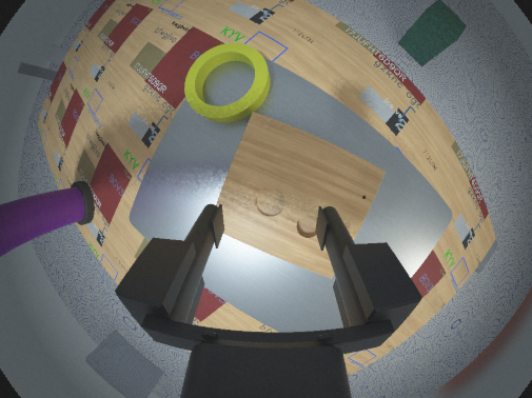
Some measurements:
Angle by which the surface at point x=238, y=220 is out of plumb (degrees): 90 deg
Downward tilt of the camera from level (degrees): 79 deg
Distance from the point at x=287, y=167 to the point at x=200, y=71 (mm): 167 mm
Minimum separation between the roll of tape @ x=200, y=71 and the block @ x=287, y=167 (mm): 9 mm
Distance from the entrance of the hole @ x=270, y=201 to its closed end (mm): 4 mm
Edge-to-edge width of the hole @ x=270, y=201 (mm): 32 mm
